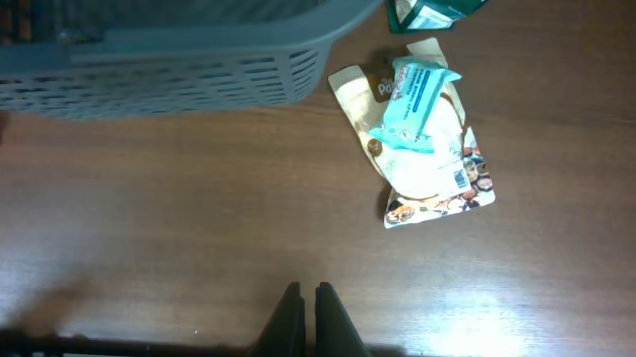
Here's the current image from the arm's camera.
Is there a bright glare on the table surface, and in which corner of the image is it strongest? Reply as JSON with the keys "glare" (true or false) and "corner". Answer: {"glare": true, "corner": "bottom right"}
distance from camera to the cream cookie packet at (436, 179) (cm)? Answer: The cream cookie packet at (436, 179) sits 42.1 cm from the camera.
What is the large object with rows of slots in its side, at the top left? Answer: It is a grey-blue plastic basket with slotted sides.
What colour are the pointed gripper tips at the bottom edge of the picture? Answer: Black
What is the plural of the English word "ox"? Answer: Oxen
